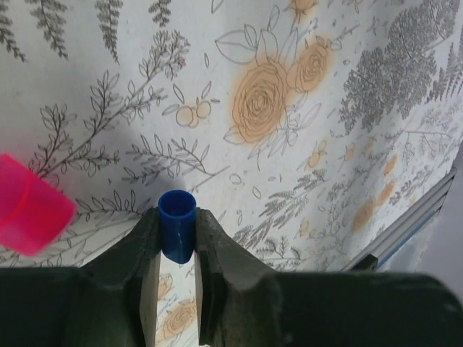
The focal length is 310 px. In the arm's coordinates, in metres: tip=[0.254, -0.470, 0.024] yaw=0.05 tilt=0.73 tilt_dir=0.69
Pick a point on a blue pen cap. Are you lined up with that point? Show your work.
Blue pen cap: at (176, 202)
Going straight down, the gripper lands at: (171, 207)
Gap right in the picture ≈ -0.010 m
Gap up in the picture ≈ 0.017 m
Picture right, in the arm's axes = (cos(yaw), sin(yaw)) = (cos(0.05), sin(0.05)) = (0.999, 0.050)
Picture up, in the arm's axes = (-sin(yaw), cos(yaw)) = (-0.050, 0.999)
Move = gap right * picture right + gap up * picture up = -0.010 * (0.999, 0.050) + 0.017 * (-0.050, 0.999) = (-0.011, 0.016) m
Goal = tip + move = (0.254, -0.470) + (-0.011, 0.016) = (0.243, -0.454) m
Length of the move = sqrt((-0.011)^2 + 0.016^2) = 0.019 m
Lined up (within 0.02 m)? 0.019 < 0.02, so yes
